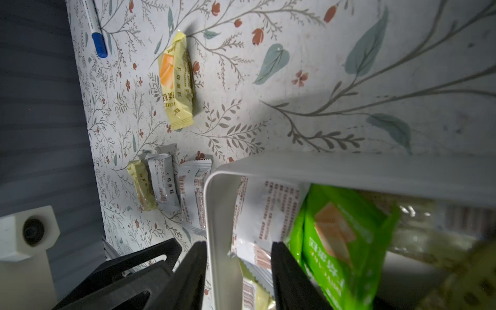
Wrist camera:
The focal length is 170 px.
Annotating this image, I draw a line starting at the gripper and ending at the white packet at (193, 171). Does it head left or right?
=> Left.
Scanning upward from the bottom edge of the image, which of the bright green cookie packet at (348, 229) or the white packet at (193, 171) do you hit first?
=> The bright green cookie packet.
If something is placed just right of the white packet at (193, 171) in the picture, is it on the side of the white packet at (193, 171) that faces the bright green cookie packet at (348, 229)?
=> Yes.
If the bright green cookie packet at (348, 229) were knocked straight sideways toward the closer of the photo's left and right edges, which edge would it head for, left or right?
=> Right.
